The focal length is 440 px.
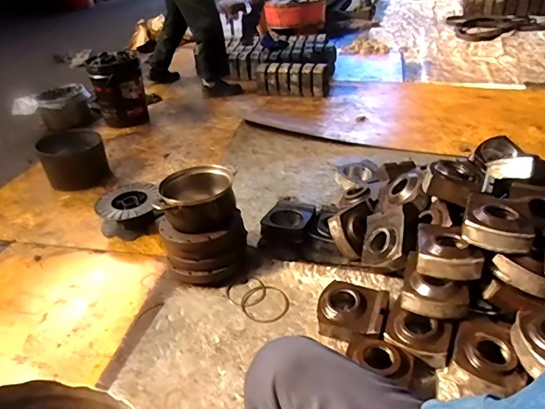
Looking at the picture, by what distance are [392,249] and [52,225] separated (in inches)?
50.77

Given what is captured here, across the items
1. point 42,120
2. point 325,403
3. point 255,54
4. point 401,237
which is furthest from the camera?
point 255,54

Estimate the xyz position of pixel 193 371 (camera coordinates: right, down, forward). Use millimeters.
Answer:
(-197, 415, 1083)

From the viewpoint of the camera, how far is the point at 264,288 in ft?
4.269

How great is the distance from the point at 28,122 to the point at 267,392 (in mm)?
2608

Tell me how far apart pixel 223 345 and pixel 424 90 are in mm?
1794

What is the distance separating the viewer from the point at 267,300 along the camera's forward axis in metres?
1.269

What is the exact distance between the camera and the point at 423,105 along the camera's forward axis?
2173mm

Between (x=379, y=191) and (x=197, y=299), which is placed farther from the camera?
(x=379, y=191)

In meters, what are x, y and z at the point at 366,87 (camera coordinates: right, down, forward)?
(0.532, -0.662, 2.465)

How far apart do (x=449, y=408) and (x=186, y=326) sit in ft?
3.219

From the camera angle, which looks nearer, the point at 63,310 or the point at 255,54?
the point at 63,310

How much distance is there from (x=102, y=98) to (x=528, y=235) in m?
2.096

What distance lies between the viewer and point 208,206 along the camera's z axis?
1210mm

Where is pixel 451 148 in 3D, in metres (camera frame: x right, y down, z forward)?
(0.744, -0.235, 1.813)

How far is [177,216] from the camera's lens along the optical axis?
49.22 inches

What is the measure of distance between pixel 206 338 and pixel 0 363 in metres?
0.580

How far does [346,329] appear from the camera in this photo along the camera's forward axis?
113.5cm

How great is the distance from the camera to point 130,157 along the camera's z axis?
211.0 cm

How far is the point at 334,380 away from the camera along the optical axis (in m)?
0.491

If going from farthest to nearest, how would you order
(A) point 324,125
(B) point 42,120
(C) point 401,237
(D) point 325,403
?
(B) point 42,120
(A) point 324,125
(C) point 401,237
(D) point 325,403

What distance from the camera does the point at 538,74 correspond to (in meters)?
2.308

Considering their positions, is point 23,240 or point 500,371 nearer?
point 500,371
